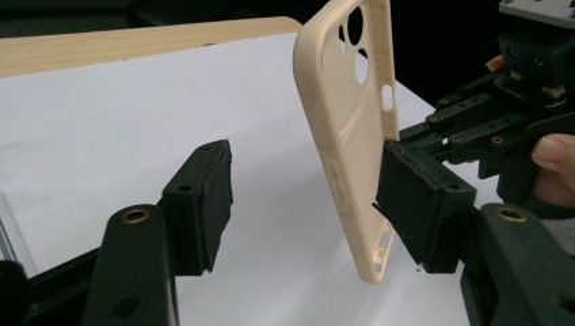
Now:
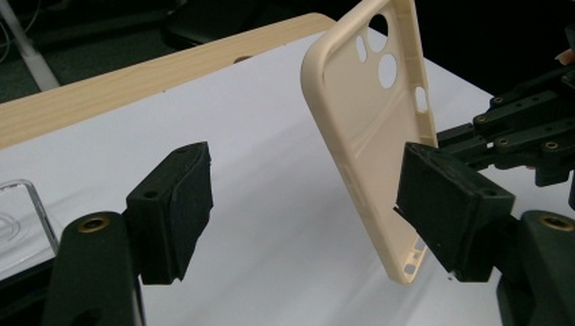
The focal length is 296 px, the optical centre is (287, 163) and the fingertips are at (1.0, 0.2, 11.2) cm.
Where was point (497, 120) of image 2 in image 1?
[445, 119]
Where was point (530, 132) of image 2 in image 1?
[478, 129]
